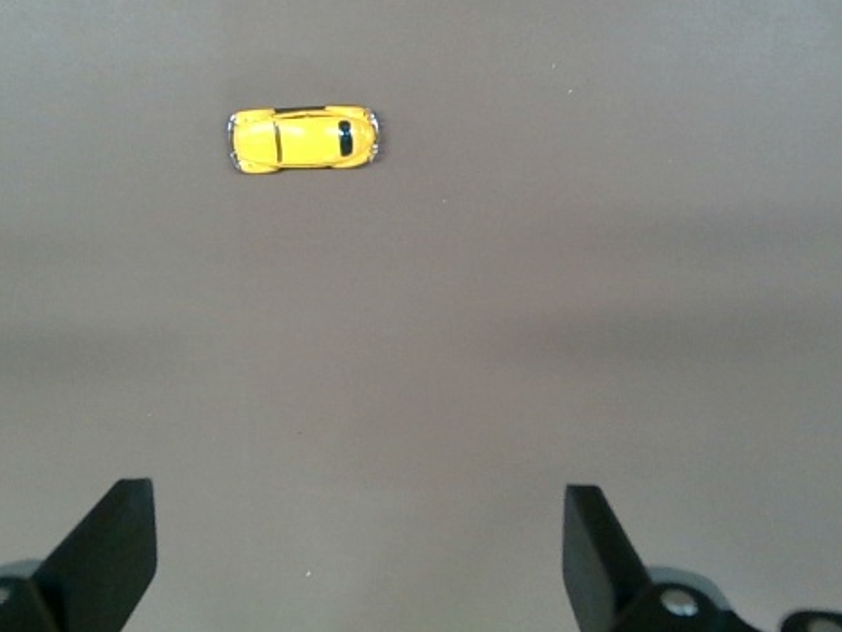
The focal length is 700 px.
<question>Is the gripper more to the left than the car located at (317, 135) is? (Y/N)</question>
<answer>N.</answer>
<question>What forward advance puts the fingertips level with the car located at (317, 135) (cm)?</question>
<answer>Roughly 35.7 cm.</answer>
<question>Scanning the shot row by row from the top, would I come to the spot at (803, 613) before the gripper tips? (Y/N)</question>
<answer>N.</answer>
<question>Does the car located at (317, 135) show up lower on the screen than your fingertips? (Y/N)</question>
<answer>N.</answer>
